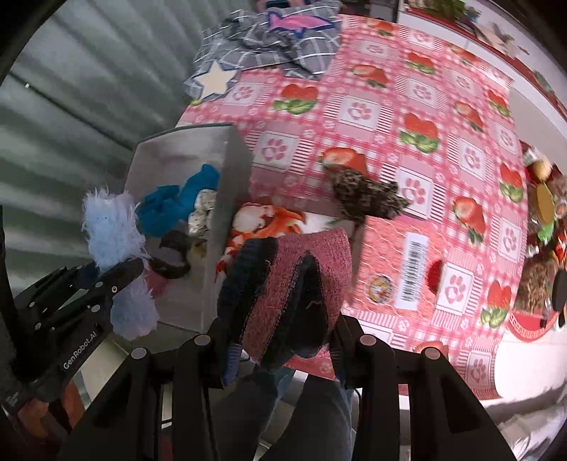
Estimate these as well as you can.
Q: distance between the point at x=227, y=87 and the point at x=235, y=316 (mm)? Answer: approx. 490 mm
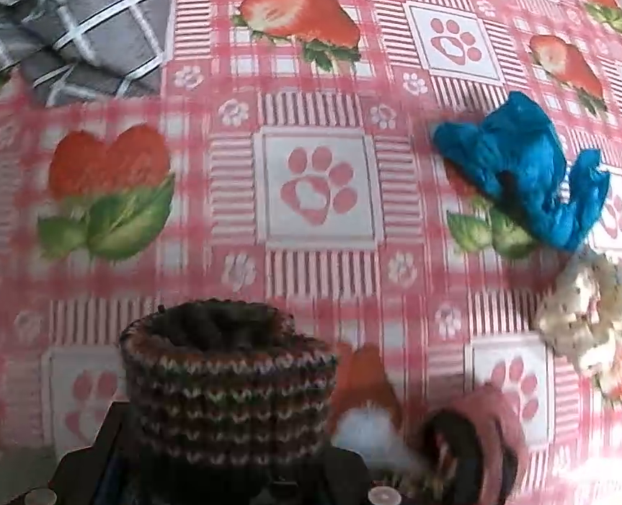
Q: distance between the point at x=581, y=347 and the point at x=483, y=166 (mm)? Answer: approx. 122 mm
